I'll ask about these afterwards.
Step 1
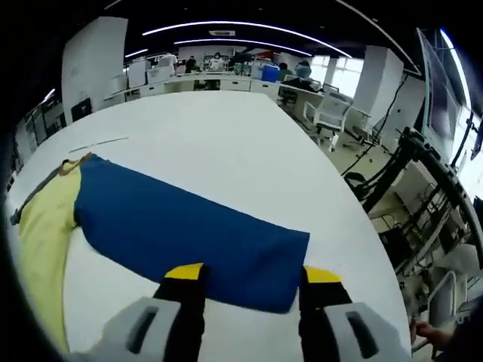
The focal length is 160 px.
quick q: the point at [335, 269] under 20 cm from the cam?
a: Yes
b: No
a: Yes
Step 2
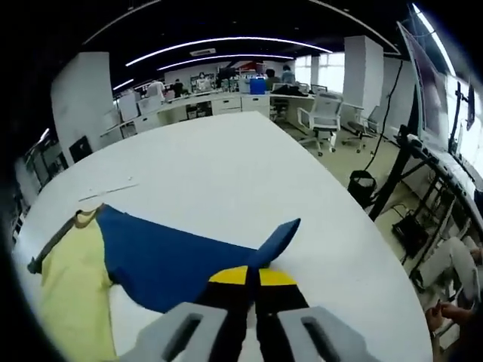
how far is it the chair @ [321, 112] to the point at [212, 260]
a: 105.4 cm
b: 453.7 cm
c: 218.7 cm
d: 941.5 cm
c: 218.7 cm
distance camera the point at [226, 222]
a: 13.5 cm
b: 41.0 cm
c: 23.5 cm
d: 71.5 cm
c: 23.5 cm
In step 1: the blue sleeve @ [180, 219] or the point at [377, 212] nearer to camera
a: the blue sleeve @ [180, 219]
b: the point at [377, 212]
a: the blue sleeve @ [180, 219]
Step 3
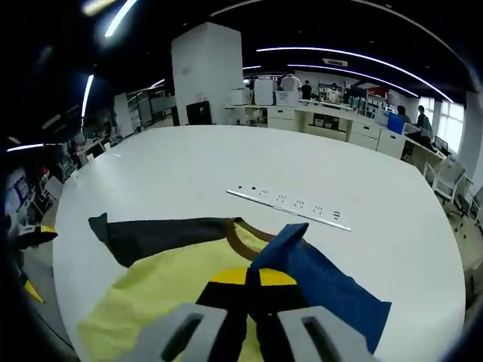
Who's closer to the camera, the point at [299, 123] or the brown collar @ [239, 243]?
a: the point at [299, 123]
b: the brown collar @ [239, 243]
b: the brown collar @ [239, 243]
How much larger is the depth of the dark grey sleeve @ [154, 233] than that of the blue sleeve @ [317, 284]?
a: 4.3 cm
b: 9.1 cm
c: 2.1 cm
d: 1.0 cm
b: 9.1 cm
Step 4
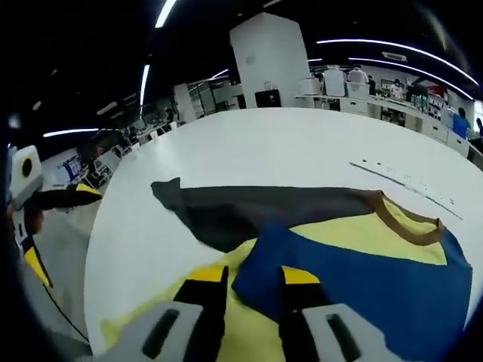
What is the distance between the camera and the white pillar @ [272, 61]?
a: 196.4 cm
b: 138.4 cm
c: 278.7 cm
a: 196.4 cm
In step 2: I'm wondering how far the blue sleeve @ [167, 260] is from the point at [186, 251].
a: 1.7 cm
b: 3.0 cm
b: 3.0 cm
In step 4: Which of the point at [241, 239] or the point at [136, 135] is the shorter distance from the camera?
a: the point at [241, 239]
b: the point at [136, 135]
a: the point at [241, 239]
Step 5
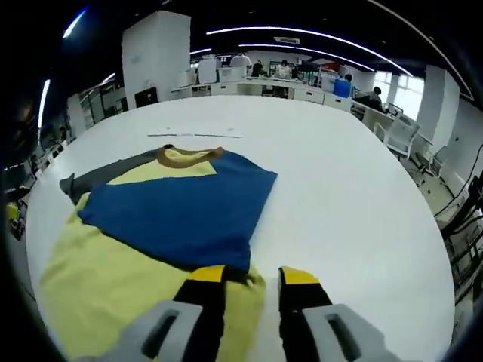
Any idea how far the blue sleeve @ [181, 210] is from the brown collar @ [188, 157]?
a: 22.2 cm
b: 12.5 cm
b: 12.5 cm
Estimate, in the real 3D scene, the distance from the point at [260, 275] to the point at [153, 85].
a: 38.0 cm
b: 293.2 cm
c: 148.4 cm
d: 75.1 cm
b: 293.2 cm
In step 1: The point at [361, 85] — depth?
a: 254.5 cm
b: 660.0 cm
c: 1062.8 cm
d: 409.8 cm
a: 254.5 cm
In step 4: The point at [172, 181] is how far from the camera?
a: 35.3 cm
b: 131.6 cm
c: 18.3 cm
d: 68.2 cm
a: 35.3 cm
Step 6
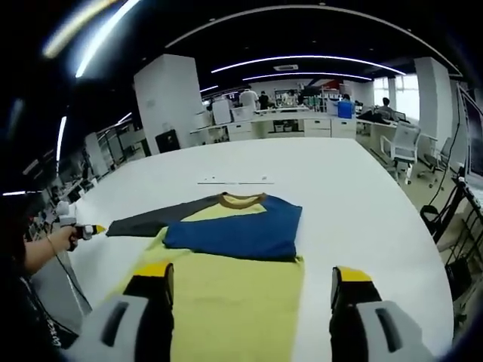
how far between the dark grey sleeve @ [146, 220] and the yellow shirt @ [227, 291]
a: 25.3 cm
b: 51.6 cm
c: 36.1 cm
c: 36.1 cm
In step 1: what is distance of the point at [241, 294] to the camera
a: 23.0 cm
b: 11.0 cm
b: 11.0 cm
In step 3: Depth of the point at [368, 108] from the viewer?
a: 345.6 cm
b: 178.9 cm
a: 345.6 cm
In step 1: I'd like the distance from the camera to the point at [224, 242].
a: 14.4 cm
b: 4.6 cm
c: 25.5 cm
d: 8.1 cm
a: 14.4 cm
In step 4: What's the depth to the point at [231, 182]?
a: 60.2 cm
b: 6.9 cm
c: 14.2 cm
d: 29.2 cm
d: 29.2 cm
